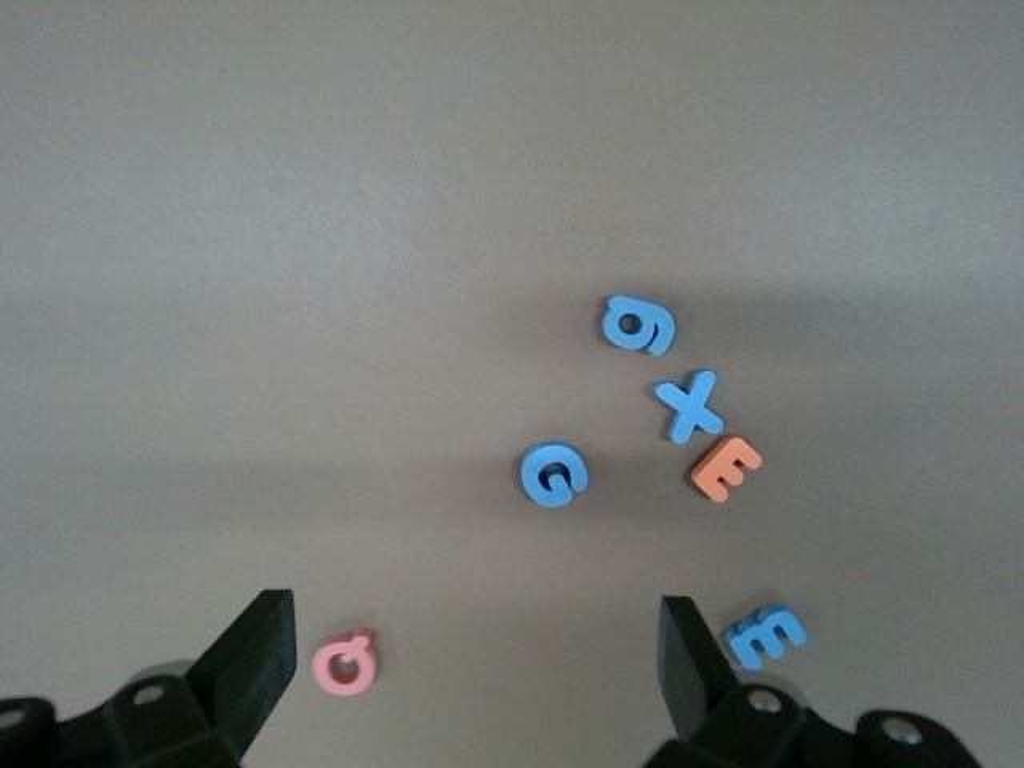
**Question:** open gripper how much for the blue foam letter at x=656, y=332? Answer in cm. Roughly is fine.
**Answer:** 2

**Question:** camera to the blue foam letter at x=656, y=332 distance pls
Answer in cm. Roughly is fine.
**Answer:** 30

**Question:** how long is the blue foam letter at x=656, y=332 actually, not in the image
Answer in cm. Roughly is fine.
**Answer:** 3

